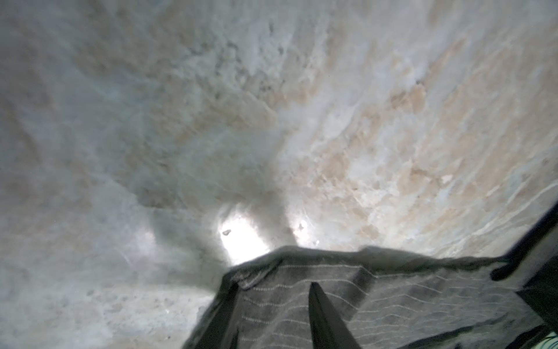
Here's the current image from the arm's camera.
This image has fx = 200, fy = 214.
> What distance is there between the surface at <366, 286> and the surface at <370, 206> (m)? Leave out the unit.
0.055
> How far away from the viewer does the surface at <316, 265> sit (m)? Leave out the unit.
0.102
> Please report the distance between the lens and the surface at <370, 206>. (Unit: m) Leave out the unit.
0.099
> How far from the surface at <339, 47> is the surface at <478, 137> (m)? Leave out the unit.
0.095
> depth from camera for the surface at <478, 137>
(Unit: m) Leave out the unit.
0.101
> Let me know the depth of the surface at <339, 47>. (Unit: m) Leave out the unit.
0.061
> What depth does the camera see the surface at <366, 286> at (m)? Leave out the unit.
0.122
